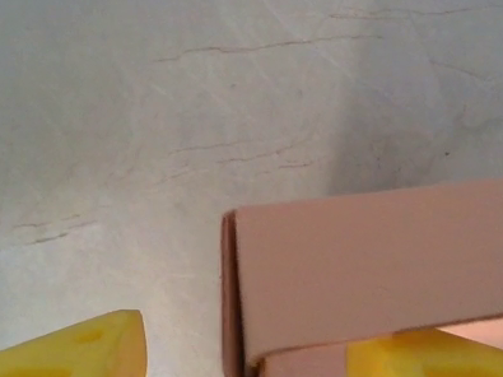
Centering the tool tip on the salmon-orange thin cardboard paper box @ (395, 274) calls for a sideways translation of 23 millimeters right.
